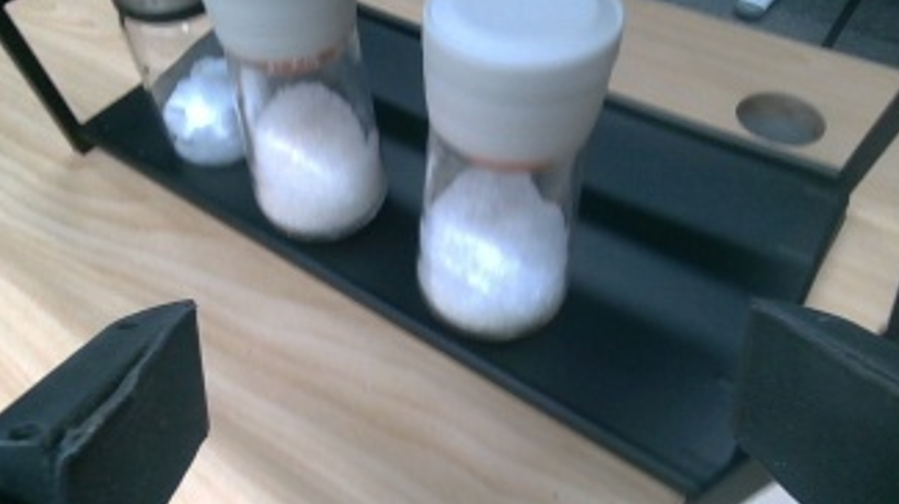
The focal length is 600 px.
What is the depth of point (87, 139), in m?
0.354
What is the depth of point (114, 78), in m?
0.410
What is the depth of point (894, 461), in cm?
6.6
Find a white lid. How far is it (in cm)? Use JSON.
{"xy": [521, 18], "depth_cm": 16.6}
